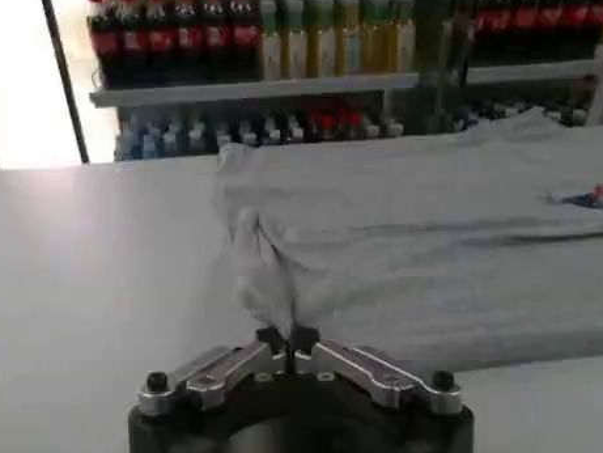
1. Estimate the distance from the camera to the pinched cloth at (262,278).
about 25.8 cm
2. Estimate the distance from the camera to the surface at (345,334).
about 22.6 cm
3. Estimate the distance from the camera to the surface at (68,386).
about 19.5 cm
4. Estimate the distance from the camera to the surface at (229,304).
about 25.1 cm
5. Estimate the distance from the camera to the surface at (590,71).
about 119.0 cm
